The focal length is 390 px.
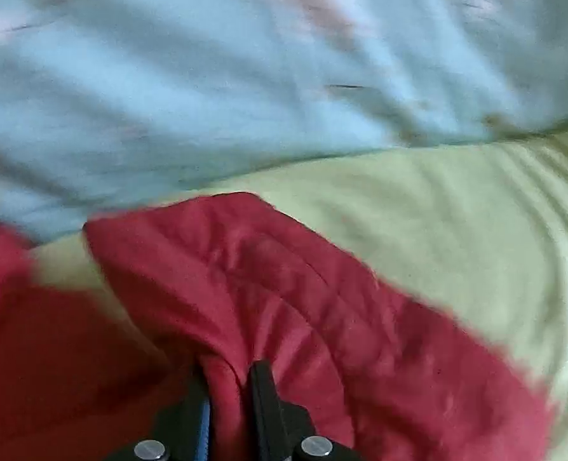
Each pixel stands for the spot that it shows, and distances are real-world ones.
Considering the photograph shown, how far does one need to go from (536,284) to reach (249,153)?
23.0 centimetres

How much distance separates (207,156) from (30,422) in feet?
0.76

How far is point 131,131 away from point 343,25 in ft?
0.63

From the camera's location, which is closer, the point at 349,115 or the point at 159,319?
the point at 159,319

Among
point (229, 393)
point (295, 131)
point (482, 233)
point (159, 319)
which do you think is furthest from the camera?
point (295, 131)

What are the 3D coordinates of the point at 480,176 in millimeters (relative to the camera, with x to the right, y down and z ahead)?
(152, -44, 275)

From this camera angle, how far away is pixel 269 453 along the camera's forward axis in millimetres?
70

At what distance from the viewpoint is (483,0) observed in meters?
0.30

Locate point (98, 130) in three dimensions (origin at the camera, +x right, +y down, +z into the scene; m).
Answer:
(-0.142, -0.082, 0.278)

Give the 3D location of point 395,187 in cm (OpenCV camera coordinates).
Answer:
(8.1, -3.2, 27.5)

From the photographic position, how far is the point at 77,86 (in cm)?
25.3

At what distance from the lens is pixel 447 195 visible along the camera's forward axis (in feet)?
0.87

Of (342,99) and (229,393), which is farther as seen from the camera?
(342,99)

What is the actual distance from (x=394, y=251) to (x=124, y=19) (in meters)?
0.25

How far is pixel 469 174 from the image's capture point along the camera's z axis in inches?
10.93

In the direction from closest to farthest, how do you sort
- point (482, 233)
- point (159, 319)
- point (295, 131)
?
point (159, 319)
point (482, 233)
point (295, 131)

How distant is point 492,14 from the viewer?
30.9 cm

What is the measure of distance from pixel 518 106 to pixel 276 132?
0.862 ft

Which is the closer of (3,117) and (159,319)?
(159,319)

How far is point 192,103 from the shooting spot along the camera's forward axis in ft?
0.95

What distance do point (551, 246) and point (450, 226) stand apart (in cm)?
7.7

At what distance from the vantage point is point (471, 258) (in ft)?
0.75

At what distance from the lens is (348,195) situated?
0.898ft
